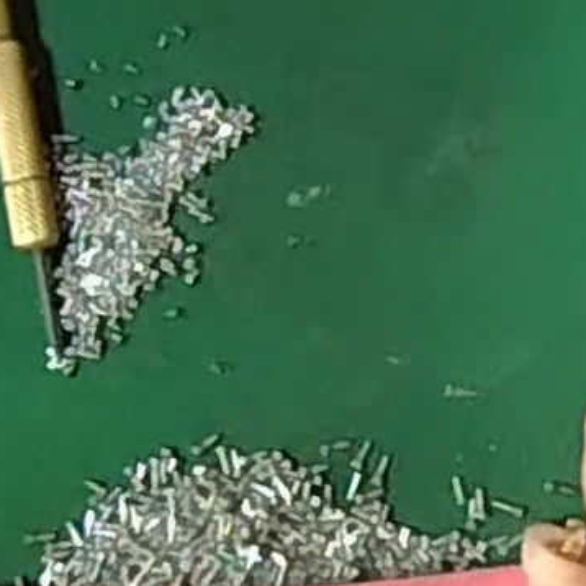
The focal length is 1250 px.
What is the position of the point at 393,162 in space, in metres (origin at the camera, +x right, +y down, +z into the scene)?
(0.020, -0.026, 0.247)

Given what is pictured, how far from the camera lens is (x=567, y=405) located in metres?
0.24

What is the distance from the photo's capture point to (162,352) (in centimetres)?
24.0

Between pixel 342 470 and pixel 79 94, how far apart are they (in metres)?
0.09

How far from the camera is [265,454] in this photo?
237 mm

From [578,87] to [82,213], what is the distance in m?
0.10

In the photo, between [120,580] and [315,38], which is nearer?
[120,580]

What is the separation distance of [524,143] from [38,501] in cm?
11.7

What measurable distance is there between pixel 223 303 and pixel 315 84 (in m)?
0.05

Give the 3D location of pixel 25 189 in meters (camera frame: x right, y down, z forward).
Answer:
(-0.051, -0.020, 0.236)

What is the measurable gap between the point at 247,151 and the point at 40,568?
88 millimetres

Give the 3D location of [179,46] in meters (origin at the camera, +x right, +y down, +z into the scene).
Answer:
(-0.023, -0.050, 0.249)

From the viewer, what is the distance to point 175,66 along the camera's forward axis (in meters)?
0.25

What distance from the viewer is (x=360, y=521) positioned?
233mm

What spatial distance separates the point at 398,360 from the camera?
0.789ft

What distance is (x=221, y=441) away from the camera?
0.780 ft

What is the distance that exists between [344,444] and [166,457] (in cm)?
3.4

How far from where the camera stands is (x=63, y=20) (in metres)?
0.25

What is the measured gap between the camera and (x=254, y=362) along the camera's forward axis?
0.24 m
